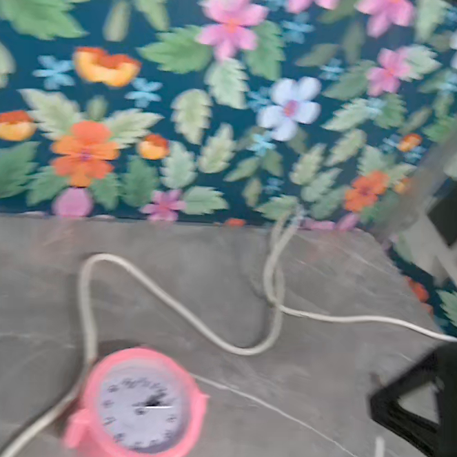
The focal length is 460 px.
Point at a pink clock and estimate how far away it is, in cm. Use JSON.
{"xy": [136, 421], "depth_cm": 38.2}
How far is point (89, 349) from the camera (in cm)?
44.4
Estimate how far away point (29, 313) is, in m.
0.444
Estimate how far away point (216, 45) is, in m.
0.491
